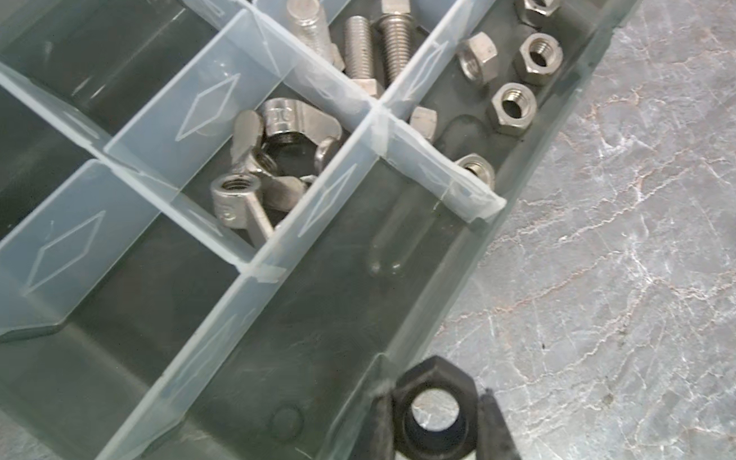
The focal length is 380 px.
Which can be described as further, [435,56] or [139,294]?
[139,294]

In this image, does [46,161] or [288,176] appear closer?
[288,176]

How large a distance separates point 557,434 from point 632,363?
0.176 feet

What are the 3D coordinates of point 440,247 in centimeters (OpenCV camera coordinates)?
(3.9, 0.8, 19.3)

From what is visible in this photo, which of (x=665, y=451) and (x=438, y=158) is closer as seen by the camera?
(x=438, y=158)

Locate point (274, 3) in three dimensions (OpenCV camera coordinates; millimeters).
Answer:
(-37, -87, 157)

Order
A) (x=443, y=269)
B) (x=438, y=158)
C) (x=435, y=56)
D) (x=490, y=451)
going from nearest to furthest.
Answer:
(x=490, y=451), (x=438, y=158), (x=435, y=56), (x=443, y=269)

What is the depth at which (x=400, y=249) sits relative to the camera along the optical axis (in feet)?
0.637

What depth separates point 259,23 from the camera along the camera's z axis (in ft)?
0.510

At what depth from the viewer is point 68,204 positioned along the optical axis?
15.0 centimetres

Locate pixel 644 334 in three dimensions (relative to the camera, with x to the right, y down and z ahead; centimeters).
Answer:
(14.9, 5.3, 18.5)

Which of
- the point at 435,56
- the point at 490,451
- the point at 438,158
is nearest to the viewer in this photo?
the point at 490,451

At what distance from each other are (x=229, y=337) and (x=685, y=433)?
0.227 meters

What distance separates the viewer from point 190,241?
197 millimetres

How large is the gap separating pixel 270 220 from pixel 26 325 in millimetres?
95

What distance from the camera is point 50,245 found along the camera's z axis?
0.515 feet

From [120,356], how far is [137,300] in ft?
0.074

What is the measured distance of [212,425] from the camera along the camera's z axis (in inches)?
7.36

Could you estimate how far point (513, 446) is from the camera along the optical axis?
75 mm

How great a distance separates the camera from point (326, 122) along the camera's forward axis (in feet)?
0.605

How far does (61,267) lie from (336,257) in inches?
4.08

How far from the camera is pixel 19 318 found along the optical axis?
0.170m

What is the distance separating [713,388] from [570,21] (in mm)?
209
